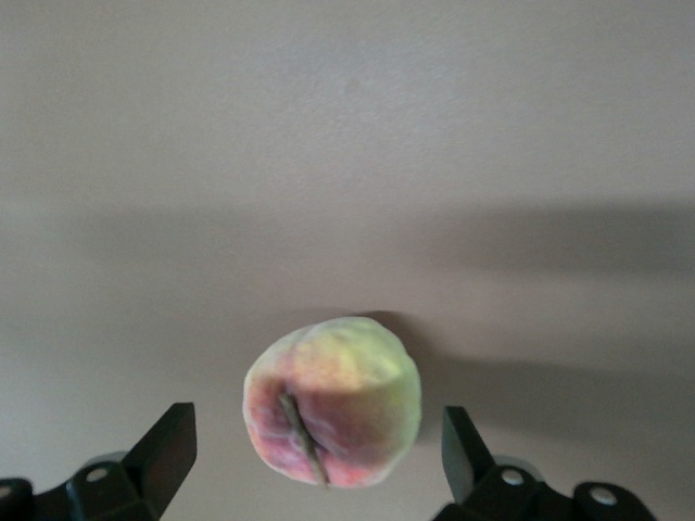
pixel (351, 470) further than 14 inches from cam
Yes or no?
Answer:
No
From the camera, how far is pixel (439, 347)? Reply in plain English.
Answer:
The range from the camera to pixel (439, 347) is 0.214 meters.
